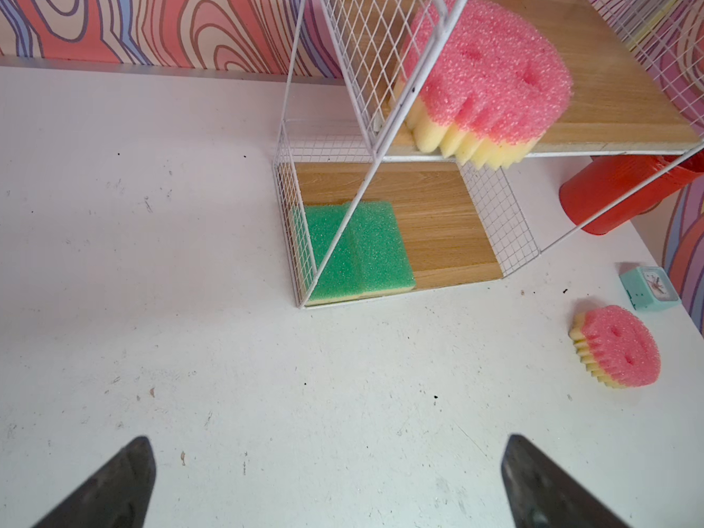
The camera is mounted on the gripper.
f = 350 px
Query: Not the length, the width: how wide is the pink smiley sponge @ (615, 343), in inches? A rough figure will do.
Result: The pink smiley sponge @ (615, 343): about 4 in.
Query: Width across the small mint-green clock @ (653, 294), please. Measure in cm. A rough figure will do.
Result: About 6 cm, judging by the image.
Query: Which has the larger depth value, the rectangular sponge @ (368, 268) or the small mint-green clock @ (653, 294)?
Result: That's the small mint-green clock.
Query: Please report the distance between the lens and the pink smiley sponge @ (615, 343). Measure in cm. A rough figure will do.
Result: That's 46 cm.
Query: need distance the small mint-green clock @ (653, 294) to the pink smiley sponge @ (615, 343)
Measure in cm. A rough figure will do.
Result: 14 cm
